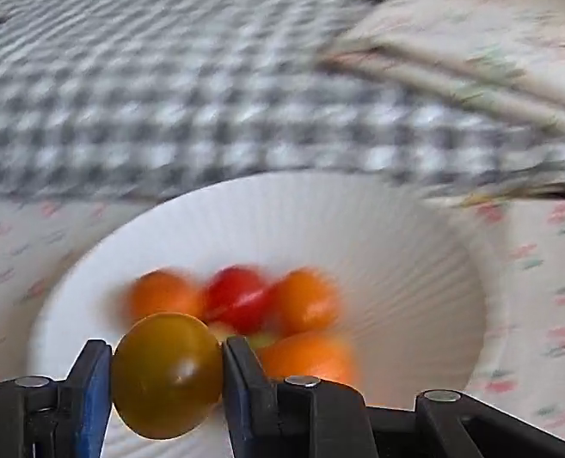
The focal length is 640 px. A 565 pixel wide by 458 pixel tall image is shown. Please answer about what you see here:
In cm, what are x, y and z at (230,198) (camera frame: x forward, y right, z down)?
(36.5, -2.9, -1.7)

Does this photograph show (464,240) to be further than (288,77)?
No

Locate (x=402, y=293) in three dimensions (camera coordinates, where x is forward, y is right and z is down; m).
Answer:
(0.306, 0.058, 0.031)

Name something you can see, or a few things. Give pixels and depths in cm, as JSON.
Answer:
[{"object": "yellow-orange tomato", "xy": [167, 387], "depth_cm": 12.4}, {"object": "plate", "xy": [408, 283], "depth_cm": 30.8}]

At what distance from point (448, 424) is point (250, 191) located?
0.29 m

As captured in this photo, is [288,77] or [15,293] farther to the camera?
[288,77]

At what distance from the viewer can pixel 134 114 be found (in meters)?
0.45

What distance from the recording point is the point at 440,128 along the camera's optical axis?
15.61 inches

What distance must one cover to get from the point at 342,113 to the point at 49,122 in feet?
0.74

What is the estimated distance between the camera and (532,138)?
376 millimetres

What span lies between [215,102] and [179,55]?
0.08 meters

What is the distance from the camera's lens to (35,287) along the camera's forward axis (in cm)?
38.2

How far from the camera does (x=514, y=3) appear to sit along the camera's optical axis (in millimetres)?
498

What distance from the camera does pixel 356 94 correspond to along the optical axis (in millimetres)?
426

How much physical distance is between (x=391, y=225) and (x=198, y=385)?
0.727 feet

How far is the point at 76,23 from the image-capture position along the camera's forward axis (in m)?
0.64

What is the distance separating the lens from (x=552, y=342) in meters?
0.29
